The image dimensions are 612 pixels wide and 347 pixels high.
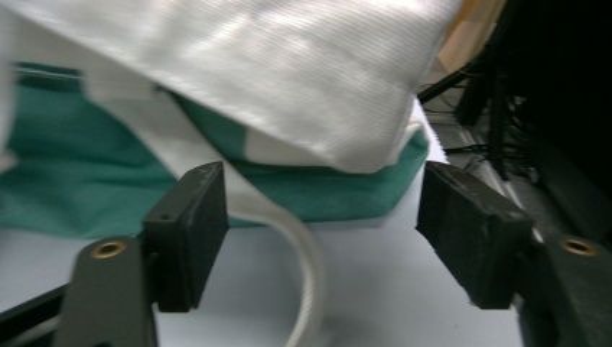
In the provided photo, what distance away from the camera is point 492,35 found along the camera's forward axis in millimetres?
1179

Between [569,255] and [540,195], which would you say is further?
[540,195]

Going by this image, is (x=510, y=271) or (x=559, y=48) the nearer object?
(x=510, y=271)

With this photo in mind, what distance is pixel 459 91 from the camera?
1612 mm

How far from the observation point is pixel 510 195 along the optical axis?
1.165 metres

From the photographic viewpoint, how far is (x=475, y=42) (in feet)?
5.057

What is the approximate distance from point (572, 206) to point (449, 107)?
2.098ft

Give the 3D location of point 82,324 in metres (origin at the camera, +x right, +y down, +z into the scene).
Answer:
(-0.035, 0.024, 0.049)

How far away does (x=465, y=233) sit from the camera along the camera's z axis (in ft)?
0.266

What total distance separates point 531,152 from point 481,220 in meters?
1.477

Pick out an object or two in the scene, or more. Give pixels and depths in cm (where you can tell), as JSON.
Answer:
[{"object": "green cloth", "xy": [74, 190], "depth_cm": 17.3}, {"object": "white handle strap", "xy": [308, 266]}]

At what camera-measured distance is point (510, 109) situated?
1325mm

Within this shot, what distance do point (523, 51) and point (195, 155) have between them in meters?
1.368

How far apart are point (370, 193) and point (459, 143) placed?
1297 mm

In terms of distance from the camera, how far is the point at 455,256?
0.086 meters

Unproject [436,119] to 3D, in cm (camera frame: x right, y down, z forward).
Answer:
(60.5, -24.8, 144.2)

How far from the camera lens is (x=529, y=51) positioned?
113.6cm

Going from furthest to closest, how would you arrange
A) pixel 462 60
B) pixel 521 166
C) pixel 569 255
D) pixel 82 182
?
pixel 462 60
pixel 521 166
pixel 82 182
pixel 569 255
